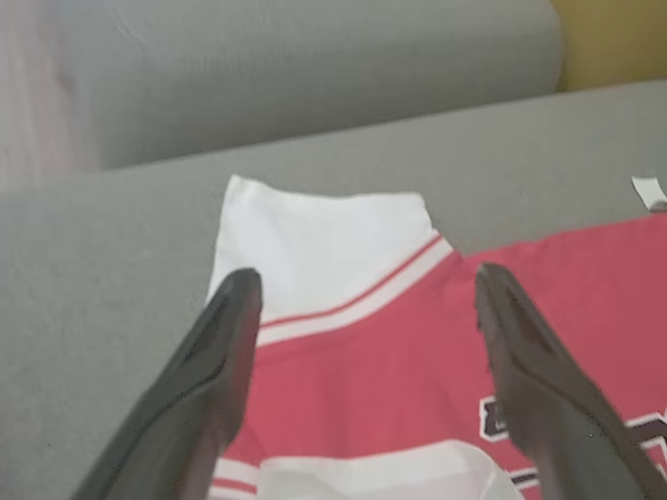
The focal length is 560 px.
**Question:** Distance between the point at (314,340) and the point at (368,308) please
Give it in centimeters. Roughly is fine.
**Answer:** Around 4 cm

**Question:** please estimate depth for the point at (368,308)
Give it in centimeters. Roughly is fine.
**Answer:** Around 32 cm

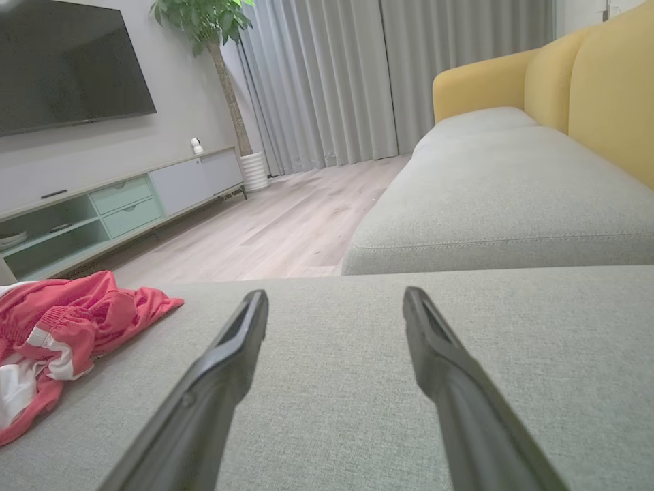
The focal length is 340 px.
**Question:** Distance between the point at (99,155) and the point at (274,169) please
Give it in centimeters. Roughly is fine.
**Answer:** Around 219 cm

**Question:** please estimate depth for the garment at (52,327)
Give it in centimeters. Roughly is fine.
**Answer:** Around 32 cm

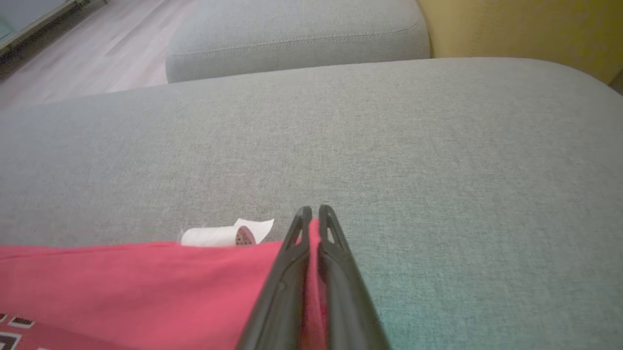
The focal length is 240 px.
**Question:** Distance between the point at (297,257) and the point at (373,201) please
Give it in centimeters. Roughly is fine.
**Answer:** Around 11 cm

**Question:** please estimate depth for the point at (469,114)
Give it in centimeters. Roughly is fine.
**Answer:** Around 22 cm

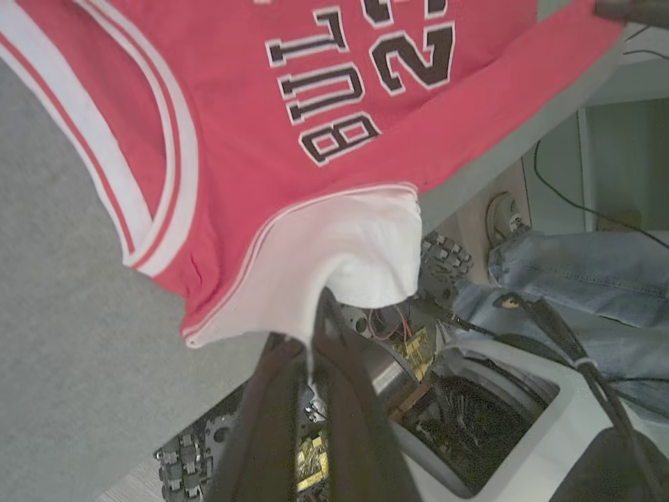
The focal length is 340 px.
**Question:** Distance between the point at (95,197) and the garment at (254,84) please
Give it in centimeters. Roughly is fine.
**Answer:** Around 11 cm

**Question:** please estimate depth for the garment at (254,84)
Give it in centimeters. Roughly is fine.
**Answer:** Around 20 cm

